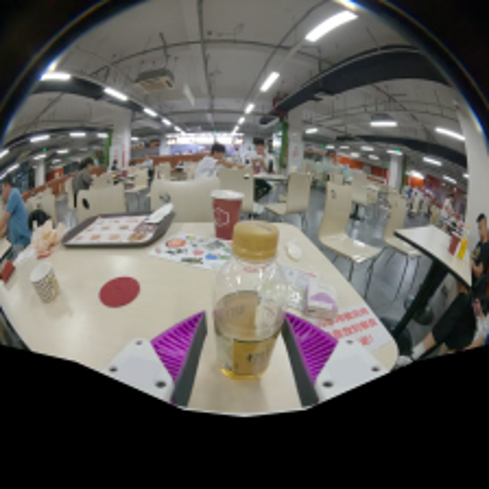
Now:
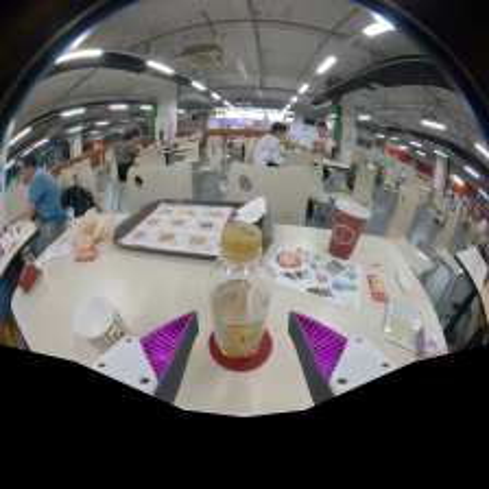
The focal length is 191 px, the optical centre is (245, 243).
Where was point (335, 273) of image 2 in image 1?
[212, 249]
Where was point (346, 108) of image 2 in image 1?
[292, 123]
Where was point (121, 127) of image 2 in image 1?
[79, 156]
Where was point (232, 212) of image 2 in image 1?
[145, 218]
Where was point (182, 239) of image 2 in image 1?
[105, 237]
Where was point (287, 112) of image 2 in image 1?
[235, 134]
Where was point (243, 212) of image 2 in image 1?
[152, 217]
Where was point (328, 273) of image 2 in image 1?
[205, 249]
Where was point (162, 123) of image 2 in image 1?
[116, 151]
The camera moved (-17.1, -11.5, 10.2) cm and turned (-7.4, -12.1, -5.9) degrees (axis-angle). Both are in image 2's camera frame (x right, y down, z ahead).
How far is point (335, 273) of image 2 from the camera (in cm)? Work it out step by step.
Match in image 1: (212, 249)
Lens distortion: too large to triangulate
Depth ≈ 37.2 cm
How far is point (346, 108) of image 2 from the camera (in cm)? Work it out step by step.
Match in image 1: (292, 123)
Lens distortion: too large to triangulate
Depth ≈ 428.0 cm
